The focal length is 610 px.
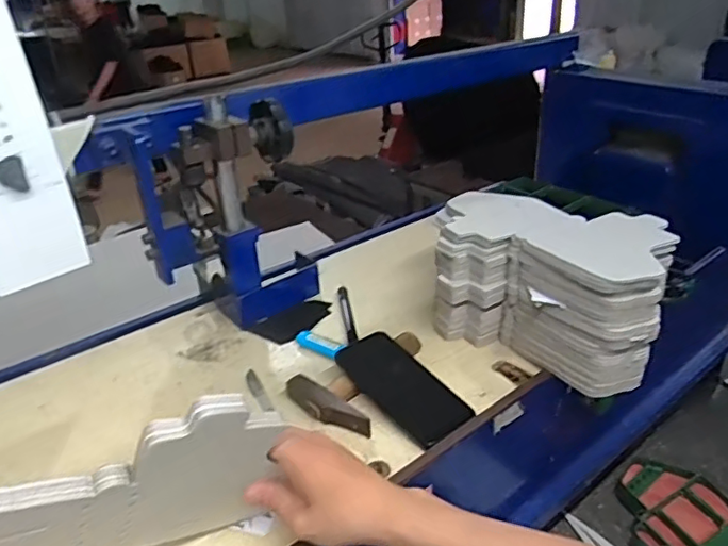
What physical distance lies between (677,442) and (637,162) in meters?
0.501

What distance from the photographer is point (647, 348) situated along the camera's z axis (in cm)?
64.4

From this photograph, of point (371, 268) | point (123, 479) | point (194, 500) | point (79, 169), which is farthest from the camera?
point (371, 268)

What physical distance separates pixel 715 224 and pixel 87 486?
1040mm

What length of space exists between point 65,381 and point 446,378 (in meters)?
0.455

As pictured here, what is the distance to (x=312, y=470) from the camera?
1.601 ft

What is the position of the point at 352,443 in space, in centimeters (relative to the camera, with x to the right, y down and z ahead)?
(-1.0, 17.4, 64.0)

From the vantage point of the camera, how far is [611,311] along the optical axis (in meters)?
0.607

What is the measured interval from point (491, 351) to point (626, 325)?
18.6cm

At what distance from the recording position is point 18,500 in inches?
15.70

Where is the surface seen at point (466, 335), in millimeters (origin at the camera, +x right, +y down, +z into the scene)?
(132, 79, 779)

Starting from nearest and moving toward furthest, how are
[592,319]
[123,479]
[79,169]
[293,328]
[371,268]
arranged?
[123,479] < [592,319] < [79,169] < [293,328] < [371,268]

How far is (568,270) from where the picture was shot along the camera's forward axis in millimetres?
642

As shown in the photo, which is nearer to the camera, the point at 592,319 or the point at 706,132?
the point at 592,319

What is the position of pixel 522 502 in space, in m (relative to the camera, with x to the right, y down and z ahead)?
(0.202, 0.291, 0.786)

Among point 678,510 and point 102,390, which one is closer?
point 102,390

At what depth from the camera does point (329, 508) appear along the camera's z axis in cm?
48.0

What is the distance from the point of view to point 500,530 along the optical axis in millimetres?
444

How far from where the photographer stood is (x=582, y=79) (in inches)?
45.23

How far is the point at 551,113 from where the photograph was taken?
50.97 inches

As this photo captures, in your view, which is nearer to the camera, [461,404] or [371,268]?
[461,404]

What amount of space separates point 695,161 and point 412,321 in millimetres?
614

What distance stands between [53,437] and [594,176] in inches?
44.39
